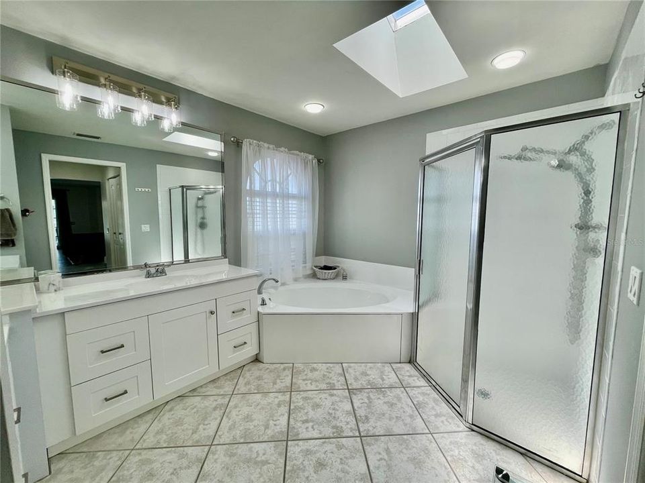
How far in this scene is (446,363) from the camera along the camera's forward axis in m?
1.85

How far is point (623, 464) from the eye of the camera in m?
0.87

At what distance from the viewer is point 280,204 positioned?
115 inches

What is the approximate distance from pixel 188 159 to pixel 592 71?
124 inches

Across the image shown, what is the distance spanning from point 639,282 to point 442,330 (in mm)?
1202

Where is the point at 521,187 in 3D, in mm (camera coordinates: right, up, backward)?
(1084, 295, -1384)

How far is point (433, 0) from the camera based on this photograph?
1.26 metres

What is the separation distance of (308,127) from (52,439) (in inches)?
129

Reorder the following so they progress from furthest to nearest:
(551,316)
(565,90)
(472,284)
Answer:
1. (565,90)
2. (472,284)
3. (551,316)

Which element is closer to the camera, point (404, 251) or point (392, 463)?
point (392, 463)

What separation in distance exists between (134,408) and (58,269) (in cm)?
101

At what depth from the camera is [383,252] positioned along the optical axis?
3.04 meters

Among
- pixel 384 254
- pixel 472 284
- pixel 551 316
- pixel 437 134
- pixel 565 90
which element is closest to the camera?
pixel 551 316

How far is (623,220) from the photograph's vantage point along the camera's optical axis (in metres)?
1.07

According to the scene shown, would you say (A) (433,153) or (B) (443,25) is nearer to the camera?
(B) (443,25)

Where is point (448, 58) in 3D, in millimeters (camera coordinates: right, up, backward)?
(924, 1348, -1858)

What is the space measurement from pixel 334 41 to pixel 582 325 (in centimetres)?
206

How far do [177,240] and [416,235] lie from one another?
208 centimetres

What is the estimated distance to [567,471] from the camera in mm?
1299

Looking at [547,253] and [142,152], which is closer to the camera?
[547,253]

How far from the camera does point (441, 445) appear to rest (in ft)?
4.75

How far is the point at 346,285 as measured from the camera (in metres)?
3.05

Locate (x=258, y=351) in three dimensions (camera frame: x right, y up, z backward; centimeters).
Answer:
(-58, -99, -229)
